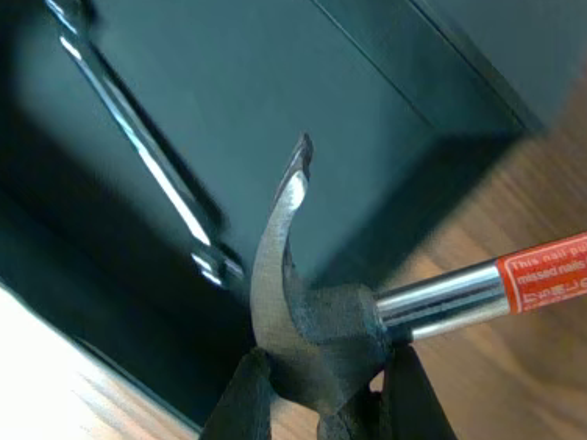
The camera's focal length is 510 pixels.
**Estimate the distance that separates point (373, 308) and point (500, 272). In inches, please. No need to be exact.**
1

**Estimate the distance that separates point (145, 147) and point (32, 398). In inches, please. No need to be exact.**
6

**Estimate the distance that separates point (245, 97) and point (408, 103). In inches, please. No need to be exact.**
4

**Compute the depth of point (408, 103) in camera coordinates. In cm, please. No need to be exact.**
28

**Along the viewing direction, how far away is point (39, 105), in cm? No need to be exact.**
24

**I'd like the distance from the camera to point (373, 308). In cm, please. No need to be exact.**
9

